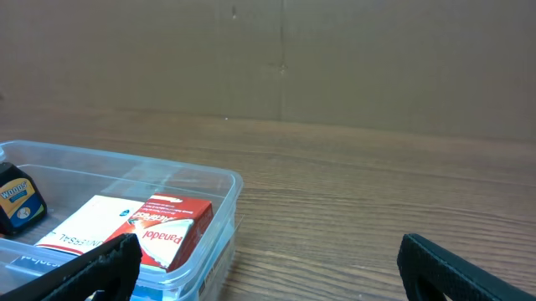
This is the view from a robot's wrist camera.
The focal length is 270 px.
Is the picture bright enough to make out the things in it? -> Yes, the lighting is even and bright enough to see things clearly.
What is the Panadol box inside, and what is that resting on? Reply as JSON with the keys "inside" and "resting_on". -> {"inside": "clear plastic container", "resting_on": "wooden surface"}
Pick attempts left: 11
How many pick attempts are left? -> 11 pick attempts
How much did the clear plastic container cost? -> I can't tell what the container cost from a photo.
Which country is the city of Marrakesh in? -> Marrakesh is in Morocco.
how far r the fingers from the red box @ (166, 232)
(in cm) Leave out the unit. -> 17.8
